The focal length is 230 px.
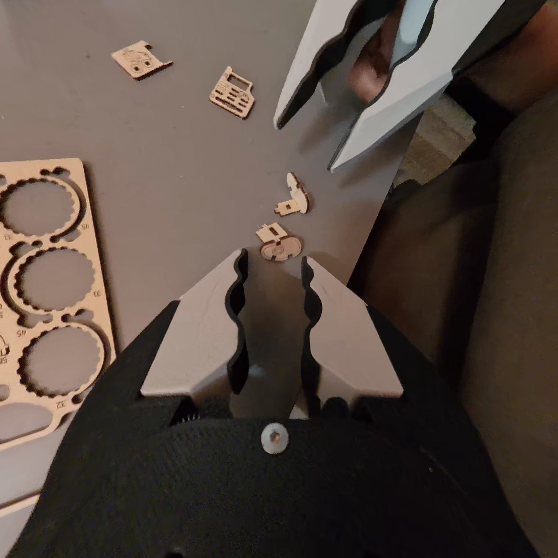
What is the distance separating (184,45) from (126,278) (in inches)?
7.15

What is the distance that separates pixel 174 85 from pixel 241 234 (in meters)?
0.120

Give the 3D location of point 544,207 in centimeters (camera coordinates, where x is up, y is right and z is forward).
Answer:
(3.5, 12.8, 11.3)

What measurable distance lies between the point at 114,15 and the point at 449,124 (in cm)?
184.7

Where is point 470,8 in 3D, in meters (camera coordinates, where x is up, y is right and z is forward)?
(0.119, 0.084, 0.103)

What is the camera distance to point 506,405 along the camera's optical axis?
9.1 cm

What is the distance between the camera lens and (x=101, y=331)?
0.122 metres

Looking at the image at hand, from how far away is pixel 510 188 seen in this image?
5.41 inches

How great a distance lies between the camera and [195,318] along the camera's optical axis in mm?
86

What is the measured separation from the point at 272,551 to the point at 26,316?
0.489 feet

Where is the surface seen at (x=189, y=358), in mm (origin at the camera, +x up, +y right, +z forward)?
(-24, -27, 72)

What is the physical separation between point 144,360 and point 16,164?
0.144 metres

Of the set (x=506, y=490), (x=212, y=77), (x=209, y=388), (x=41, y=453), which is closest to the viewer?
(x=209, y=388)

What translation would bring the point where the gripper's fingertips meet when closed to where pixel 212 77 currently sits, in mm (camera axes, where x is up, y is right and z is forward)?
(138, -51, 24)

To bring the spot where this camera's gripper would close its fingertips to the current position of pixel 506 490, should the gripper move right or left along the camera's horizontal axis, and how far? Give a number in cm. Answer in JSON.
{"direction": "right", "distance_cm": 8.3}

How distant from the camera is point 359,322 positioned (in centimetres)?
8.5

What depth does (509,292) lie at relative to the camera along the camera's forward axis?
0.107 metres

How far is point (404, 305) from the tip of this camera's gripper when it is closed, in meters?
0.092

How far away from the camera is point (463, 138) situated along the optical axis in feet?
4.651

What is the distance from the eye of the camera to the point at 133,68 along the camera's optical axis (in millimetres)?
158

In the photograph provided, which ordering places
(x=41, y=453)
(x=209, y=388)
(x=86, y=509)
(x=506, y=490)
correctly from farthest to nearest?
(x=41, y=453)
(x=506, y=490)
(x=209, y=388)
(x=86, y=509)

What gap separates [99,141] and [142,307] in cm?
10.7

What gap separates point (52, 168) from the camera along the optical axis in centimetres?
13.1

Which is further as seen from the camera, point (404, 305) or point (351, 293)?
point (404, 305)

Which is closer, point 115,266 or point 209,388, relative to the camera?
point 209,388

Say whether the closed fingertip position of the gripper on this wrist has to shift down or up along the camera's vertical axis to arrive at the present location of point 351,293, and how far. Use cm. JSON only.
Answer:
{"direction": "down", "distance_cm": 2.0}
